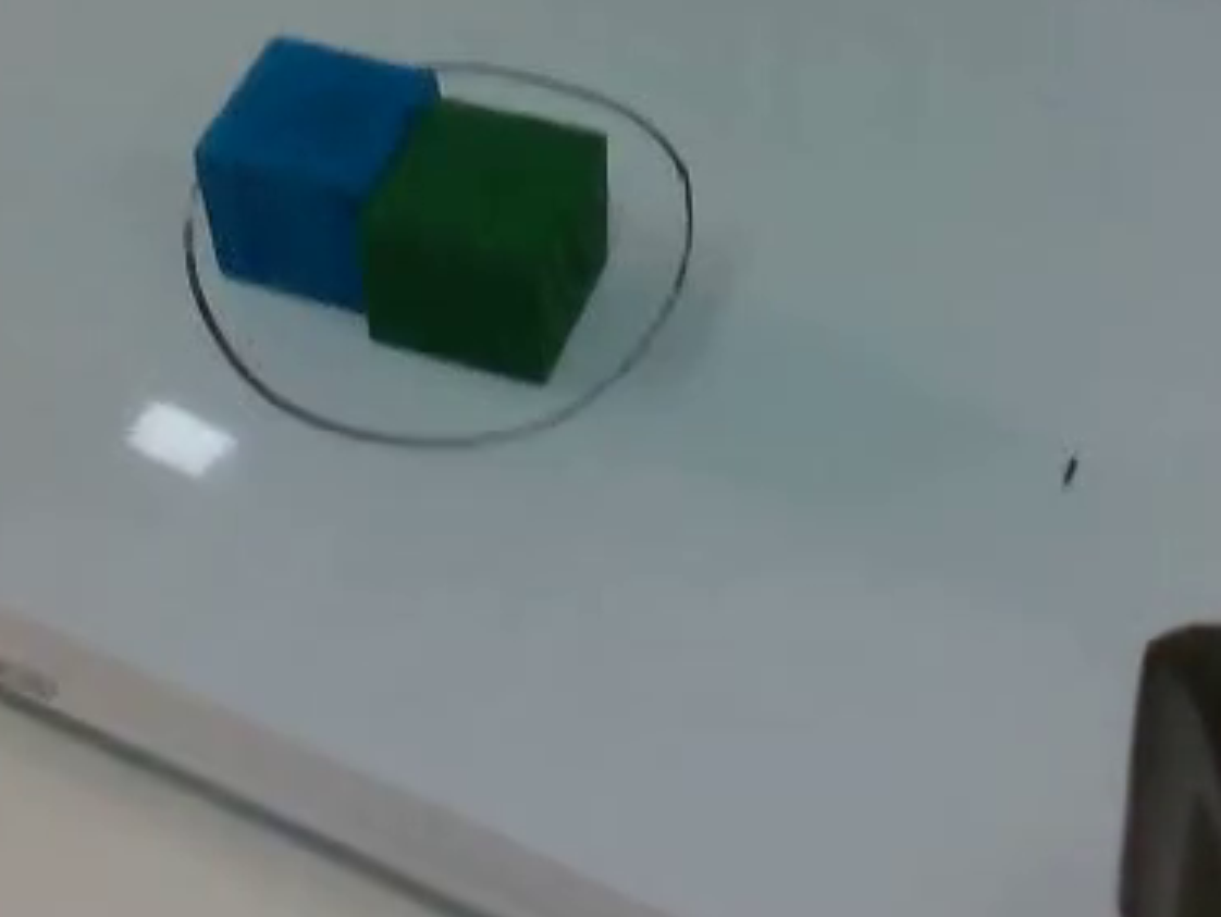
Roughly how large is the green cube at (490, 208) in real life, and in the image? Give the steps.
Physical size ~ 6.4 cm
Opposite edges: (453, 359), (514, 115)
Apparent size = sqrt((514 - 453)**2 + (359 - 115)**2) = 252 px
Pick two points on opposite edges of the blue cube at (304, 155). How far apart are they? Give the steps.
Physical size ~ 6.5 cm
Opposite edges: (258, 283), (341, 53)
Apparent size = sqrt((341 - 258)**2 + (283 - 53)**2) = 245 px
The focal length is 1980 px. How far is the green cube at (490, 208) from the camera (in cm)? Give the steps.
Distance = focal length * physical size / apparent size = 1980 * 6.4 / 252 = 50.3 cm
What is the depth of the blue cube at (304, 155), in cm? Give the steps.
Distance = focal length * physical size / apparent size = 1980 * 6.5 / 245 = 52.5 cm
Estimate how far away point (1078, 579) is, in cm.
46.1
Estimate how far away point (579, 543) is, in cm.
47.3
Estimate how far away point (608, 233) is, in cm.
54.8
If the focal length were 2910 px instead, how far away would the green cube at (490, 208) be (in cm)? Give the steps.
Distance = focal length * physical size / apparent size = 2910 * 6.4 / 252 = 73.9 cm
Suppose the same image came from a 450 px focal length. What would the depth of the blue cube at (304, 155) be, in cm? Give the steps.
Distance = focal length * physical size / apparent size = 450 * 6.5 / 245 = 11.9 cm
